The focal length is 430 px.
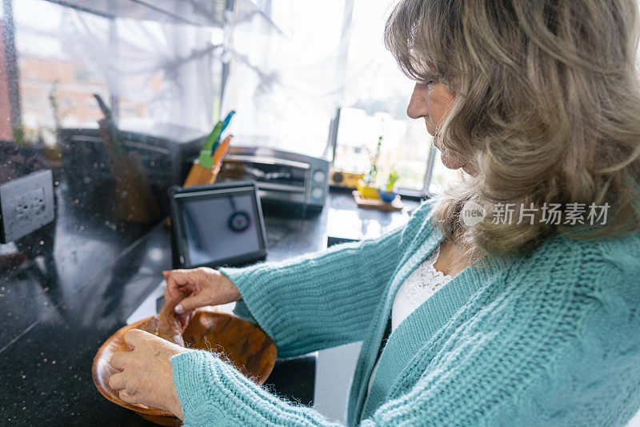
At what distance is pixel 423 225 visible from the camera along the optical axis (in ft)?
2.69

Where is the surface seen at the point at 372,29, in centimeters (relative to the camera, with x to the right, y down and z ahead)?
(23, -80, 185)

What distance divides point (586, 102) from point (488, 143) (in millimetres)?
105

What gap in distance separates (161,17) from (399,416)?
1208 mm

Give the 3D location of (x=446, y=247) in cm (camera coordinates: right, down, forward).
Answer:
(22, 6, 75)

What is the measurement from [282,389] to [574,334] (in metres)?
0.49

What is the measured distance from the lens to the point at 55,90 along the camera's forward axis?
0.81m

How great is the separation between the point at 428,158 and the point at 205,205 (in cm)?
135

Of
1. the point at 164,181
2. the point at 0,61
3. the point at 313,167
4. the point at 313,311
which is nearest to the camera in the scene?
the point at 0,61

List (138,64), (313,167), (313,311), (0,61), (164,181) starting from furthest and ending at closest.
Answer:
1. (313,167)
2. (164,181)
3. (138,64)
4. (313,311)
5. (0,61)

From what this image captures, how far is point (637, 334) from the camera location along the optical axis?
0.42m

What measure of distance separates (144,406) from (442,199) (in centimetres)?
59

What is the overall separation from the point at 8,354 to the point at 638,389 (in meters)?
0.94

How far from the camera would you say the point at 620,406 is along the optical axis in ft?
1.60

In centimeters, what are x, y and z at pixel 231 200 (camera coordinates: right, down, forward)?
(-25, -4, 121)

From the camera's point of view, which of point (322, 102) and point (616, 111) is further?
point (322, 102)

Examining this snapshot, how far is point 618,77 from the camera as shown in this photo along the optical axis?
46 cm

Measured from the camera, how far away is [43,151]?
2.59 feet

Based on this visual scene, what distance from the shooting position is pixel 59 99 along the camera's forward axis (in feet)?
2.71

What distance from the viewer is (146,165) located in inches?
48.9

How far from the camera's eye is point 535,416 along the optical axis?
0.41m

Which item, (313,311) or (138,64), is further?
(138,64)

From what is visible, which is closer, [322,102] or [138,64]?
[138,64]
